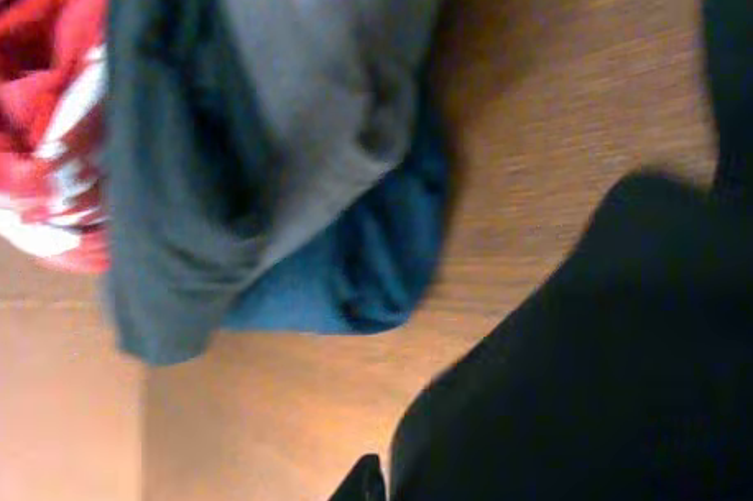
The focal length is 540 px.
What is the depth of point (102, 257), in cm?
26.6
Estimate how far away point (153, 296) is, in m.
0.212
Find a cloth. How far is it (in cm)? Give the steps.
Position in the image: (263, 82)
Edge pixels: (112, 177), (377, 180)
Apparent size = √((377 − 112)² + (180 − 177)²) = 265 px
Actual size ≈ 8.9 cm
Distance = focal length × actual size ÷ apparent size = 540 × 8.9 ÷ 265 = 18.1 cm
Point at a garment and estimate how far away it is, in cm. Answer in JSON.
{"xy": [688, 429], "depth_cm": 15.1}
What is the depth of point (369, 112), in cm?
18.9
